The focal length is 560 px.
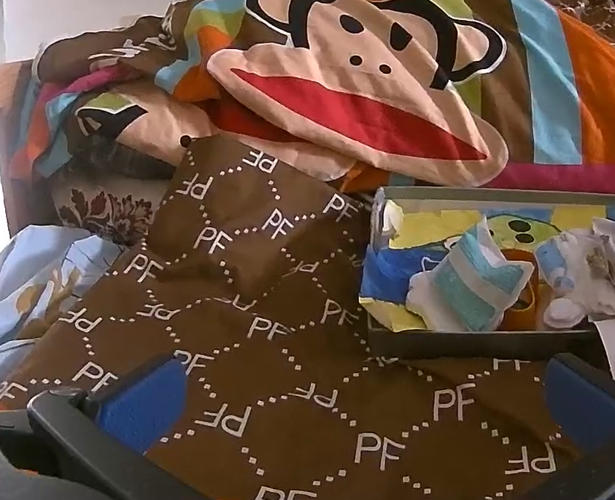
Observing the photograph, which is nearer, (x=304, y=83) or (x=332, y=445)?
(x=332, y=445)

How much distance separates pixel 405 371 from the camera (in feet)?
1.315

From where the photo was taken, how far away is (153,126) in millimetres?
599

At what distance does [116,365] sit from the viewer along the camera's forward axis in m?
0.390

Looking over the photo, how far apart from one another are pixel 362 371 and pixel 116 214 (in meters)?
0.388

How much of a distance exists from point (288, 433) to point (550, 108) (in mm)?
493

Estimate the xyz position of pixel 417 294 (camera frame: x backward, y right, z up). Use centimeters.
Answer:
(-48.0, 9.6, -3.9)

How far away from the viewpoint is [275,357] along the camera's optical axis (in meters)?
0.416

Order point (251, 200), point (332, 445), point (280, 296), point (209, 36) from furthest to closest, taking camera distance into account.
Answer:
point (209, 36), point (251, 200), point (280, 296), point (332, 445)

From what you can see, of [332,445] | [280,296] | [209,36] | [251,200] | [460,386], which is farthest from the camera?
[209,36]

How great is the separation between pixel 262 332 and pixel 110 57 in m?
0.400

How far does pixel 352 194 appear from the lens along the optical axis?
0.646 meters

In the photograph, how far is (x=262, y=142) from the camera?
60.5 centimetres

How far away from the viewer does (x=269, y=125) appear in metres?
0.604

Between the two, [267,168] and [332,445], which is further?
[267,168]

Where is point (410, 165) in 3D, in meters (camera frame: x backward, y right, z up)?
(-0.619, 0.116, 0.096)

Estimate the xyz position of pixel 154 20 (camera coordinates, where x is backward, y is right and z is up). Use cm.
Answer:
(-85.5, -26.4, 38.0)

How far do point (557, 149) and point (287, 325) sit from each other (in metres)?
0.381

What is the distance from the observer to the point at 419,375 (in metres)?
0.395

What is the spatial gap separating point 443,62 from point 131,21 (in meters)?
1.125

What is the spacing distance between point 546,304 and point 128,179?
48.3cm

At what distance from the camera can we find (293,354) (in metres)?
0.422

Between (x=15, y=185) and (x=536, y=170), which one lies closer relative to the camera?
(x=536, y=170)
